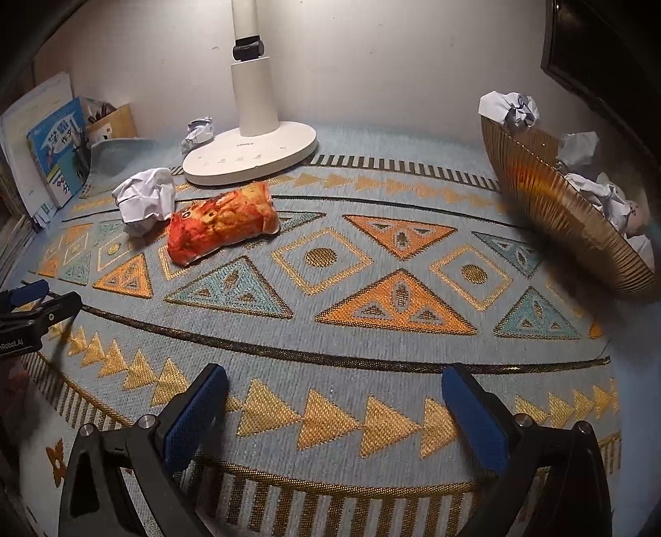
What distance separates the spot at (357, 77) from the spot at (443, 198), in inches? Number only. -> 8.5
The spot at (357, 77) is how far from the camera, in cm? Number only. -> 24.0
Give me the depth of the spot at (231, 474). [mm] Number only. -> 78
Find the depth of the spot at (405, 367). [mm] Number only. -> 106
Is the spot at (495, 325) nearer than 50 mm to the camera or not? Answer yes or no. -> No
